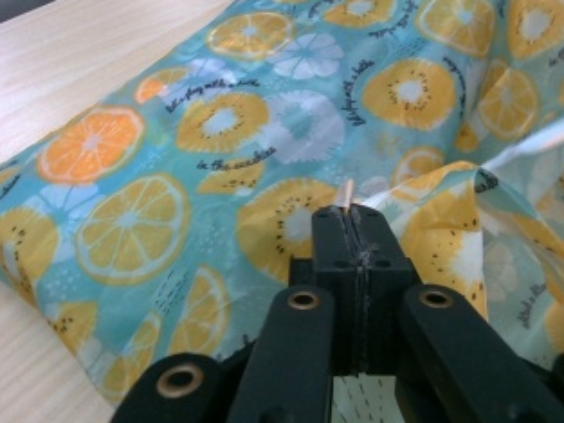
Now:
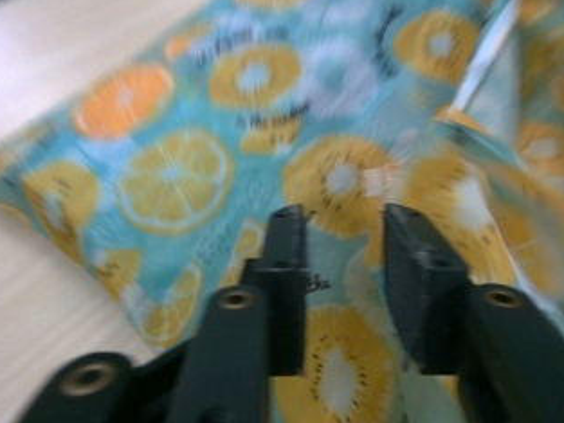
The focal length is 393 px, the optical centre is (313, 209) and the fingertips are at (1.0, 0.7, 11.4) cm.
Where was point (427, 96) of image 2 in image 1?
[397, 140]
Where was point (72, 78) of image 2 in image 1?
[45, 116]
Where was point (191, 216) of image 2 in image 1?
[148, 264]
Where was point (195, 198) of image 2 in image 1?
[152, 245]
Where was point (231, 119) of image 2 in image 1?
[194, 164]
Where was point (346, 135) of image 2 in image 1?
[309, 181]
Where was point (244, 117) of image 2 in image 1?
[206, 162]
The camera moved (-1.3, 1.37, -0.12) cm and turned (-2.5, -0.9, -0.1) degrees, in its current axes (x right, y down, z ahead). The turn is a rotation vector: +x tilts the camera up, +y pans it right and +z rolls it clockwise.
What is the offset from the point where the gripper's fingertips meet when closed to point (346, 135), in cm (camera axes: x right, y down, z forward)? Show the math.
In image 1: (309, 181)
Lens distortion: small
Corrected for the turn = (309, 181) rotated by (2.5, 0.9, 0.1) degrees = (315, 164)
Shift in x = 315 - 346 = -31 px
Pixels from centre = 315 - 313 = 2 px
Depth = (focal length * move right - pixels from centre * move ahead) / shift = (393 * (-1.3) - 2 * (-0.12)) / (-31) = (-510.9 - (-0.24)) / (-31) = -510.66 / (-31) = 16.5 cm
Right of the camera = (x - centre x) * depth / focal length = (346 - 313) * 16.5 / 393 = 1.4 cm
Down from the camera = (y - centre y) * depth / focal length = (135 - 209) * 16.5 / 393 = -3.1 cm
Offset = (right, down, depth) - fingertips = (1.4, -3.1, 16.5) - (1.0, 0.7, 11.4) = (0.4, -3.8, 5.1) cm
Between the fingers? no
